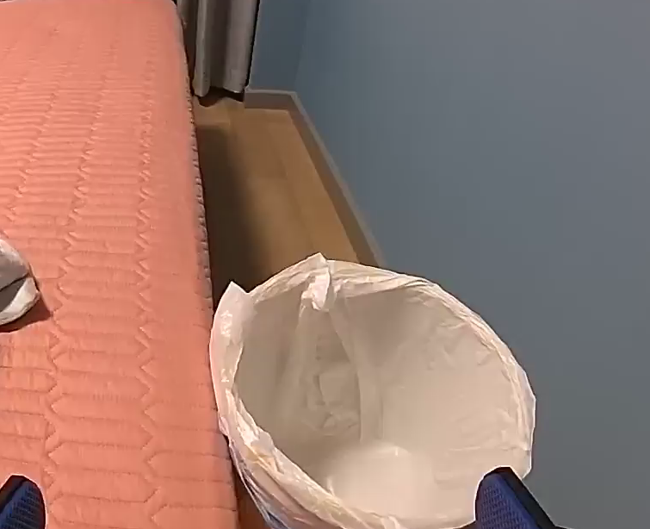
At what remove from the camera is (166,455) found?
32.1 centimetres

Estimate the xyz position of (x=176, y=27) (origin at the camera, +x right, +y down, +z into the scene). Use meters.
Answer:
(-0.289, -0.496, 0.991)

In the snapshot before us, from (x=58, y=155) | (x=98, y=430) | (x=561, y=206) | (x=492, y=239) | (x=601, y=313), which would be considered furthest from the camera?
(x=492, y=239)

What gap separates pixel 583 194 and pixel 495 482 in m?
0.665

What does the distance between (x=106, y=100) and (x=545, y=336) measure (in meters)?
0.710

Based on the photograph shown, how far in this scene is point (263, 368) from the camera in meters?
0.475

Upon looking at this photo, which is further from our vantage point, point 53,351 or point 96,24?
point 96,24

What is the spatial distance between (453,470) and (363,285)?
0.637ft

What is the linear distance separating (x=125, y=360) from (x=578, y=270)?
0.590 metres

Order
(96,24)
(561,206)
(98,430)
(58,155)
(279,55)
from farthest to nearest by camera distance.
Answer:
(279,55)
(96,24)
(561,206)
(58,155)
(98,430)

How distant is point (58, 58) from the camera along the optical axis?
30.72 inches

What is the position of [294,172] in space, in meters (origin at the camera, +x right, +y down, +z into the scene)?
(-0.088, -0.281, 1.614)

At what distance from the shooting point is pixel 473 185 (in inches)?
35.93

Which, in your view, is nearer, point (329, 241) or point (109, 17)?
point (109, 17)

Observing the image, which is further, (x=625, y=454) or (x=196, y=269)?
(x=625, y=454)

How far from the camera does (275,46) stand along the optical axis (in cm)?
180.9

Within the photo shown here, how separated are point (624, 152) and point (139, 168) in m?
0.582

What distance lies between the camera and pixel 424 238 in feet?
3.551

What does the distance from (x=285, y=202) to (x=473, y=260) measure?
691 millimetres

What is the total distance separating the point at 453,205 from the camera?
98.0 cm

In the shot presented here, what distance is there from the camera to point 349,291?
1.546ft

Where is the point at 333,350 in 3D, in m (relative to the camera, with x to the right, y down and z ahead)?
(0.009, 0.083, 0.514)

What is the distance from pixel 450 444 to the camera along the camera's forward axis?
1.591 feet
